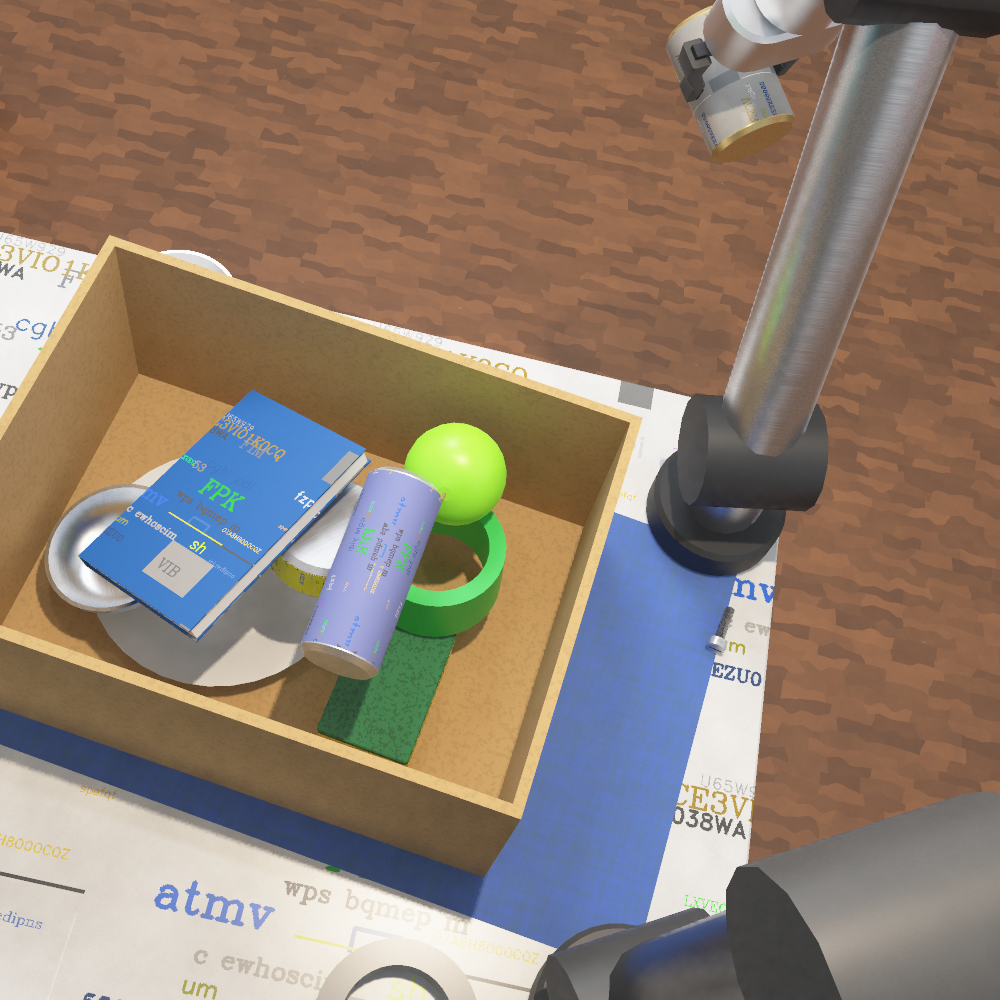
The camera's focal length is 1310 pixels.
Prompt: Range to the book located at 224,513?
Response: 89.0 cm

Prompt: Quick one: depth of the can located at 371,573?
Response: 83.5 cm

Prompt: How far off is the sponge located at 389,699 from whoever took this picture?
Response: 94.0 cm

Prompt: Which is further into the scene, pixel 62,157 or the bolt located at 719,640?
Response: pixel 62,157

